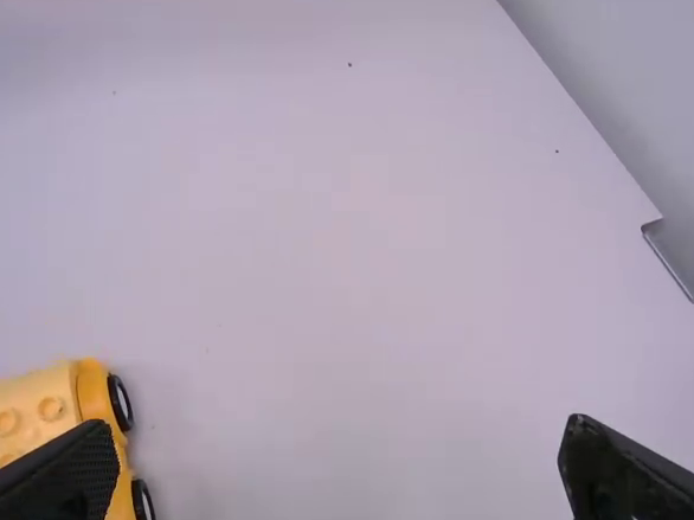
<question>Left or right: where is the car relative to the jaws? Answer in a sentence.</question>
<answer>It's left for the car.</answer>
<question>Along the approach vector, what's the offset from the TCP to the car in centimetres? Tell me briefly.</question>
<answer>6.6 cm or so.</answer>
